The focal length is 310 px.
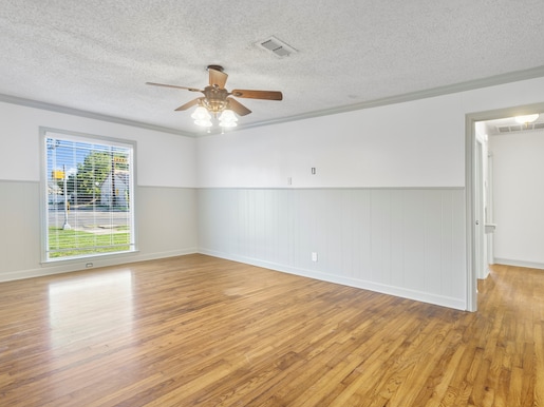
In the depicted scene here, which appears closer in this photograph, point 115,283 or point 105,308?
point 105,308

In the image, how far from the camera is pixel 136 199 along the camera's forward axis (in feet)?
19.6

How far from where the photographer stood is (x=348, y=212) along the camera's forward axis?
466 cm

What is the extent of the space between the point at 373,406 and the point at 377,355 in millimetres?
672

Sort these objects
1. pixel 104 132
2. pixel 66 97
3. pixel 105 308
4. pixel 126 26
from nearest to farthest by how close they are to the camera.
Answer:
pixel 126 26, pixel 105 308, pixel 66 97, pixel 104 132

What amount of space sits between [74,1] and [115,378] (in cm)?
269

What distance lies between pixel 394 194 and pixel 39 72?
14.9 feet

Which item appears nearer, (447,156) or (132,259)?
(447,156)

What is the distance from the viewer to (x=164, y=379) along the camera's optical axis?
2.16 metres

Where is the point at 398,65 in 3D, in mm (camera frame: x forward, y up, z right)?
(3342, 1418, 1294)

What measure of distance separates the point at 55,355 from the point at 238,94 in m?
2.80

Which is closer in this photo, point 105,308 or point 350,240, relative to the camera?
point 105,308

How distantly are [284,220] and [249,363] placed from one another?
10.5ft

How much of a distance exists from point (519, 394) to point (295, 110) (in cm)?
410

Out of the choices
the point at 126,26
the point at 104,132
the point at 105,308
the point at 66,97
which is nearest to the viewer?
the point at 126,26

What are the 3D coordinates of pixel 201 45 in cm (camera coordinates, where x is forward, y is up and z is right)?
(281, 142, -64)

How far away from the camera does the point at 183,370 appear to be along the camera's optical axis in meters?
2.28

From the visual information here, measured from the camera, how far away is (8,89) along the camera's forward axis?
3968 millimetres

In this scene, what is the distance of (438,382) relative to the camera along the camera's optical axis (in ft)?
7.41

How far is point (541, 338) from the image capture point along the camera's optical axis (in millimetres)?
2996

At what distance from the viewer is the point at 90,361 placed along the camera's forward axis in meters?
2.36

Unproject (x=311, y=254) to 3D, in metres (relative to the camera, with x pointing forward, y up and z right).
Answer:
(5.08, -0.82, 0.61)

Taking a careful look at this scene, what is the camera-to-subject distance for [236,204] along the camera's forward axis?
6291 millimetres
